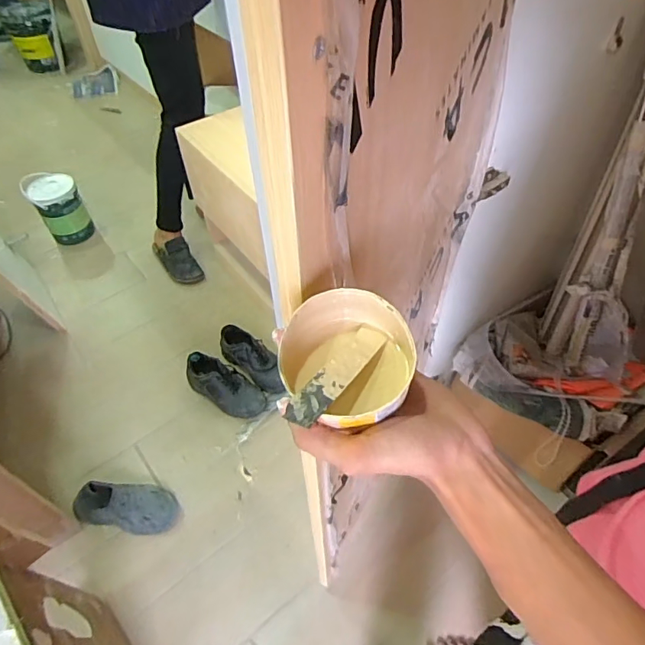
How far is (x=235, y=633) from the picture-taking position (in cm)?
109.0

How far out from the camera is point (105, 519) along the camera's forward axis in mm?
1196

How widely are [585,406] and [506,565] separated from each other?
852 millimetres

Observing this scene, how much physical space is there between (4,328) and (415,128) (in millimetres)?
1692

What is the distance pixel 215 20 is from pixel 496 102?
1.471 meters

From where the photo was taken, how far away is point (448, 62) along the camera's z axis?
0.433m

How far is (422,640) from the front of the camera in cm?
104.9

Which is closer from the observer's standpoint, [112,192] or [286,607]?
[286,607]

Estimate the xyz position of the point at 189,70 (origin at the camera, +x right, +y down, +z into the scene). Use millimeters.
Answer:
(-395, -745, 1411)

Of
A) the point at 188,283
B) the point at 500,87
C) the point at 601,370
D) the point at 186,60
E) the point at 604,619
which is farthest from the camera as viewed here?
the point at 188,283

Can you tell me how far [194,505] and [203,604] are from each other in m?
0.227

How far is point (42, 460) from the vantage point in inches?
49.13

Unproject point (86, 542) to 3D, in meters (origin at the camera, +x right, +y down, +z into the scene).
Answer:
(-0.586, 0.546, 1.184)

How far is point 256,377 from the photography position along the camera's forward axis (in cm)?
147.5

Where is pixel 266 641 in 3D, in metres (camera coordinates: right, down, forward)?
(-0.127, 0.722, 1.079)

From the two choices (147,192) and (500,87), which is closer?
(500,87)

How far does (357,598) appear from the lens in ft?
3.863

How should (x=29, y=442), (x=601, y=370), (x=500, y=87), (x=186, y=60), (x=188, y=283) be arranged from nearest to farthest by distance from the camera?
(x=500, y=87) → (x=601, y=370) → (x=29, y=442) → (x=186, y=60) → (x=188, y=283)

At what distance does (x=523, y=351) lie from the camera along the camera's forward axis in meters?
1.134

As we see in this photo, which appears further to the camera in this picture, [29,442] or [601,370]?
[29,442]

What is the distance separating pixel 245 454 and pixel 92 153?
173.7cm

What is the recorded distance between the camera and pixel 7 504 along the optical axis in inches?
40.08

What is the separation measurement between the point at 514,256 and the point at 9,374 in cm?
145.2
